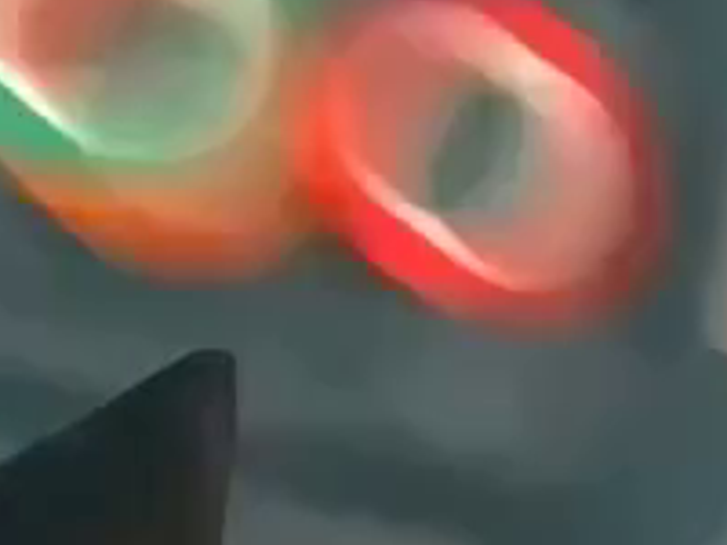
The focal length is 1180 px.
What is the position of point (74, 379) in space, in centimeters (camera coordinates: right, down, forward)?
(-5.6, 2.1, 23.3)

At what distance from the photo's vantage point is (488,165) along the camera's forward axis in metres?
0.234

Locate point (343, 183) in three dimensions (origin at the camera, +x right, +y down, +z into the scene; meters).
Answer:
(-0.003, -0.017, 0.221)

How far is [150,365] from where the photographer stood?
0.780 feet

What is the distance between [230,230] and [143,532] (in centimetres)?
14.3

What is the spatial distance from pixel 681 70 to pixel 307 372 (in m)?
0.097

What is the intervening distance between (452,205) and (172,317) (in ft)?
0.197

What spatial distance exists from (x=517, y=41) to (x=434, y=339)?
6.5cm

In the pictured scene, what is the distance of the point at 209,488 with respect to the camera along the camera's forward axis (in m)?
0.098

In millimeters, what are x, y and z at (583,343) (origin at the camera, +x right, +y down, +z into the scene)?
(46, 15, 246)

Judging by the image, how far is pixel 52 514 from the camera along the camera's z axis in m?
0.074

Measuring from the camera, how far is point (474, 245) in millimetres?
228

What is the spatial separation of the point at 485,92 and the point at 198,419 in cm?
15.2

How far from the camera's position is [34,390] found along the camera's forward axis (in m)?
0.229

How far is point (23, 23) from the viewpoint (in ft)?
0.661

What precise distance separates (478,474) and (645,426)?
0.127 ft

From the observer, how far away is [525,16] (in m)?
0.228

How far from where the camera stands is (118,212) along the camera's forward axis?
0.212 meters
